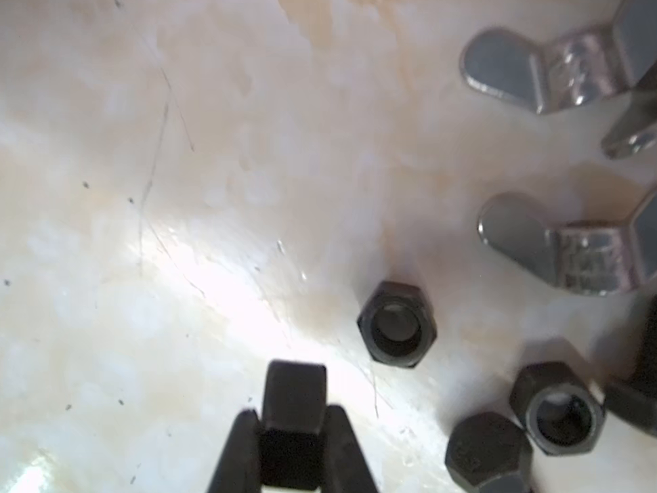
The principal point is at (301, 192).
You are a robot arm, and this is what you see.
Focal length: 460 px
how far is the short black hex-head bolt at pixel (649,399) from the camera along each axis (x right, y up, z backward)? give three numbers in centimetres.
(9.0, -5.1, -11.5)
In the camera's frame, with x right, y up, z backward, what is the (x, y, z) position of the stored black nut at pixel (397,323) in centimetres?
(3.1, -4.0, -13.7)
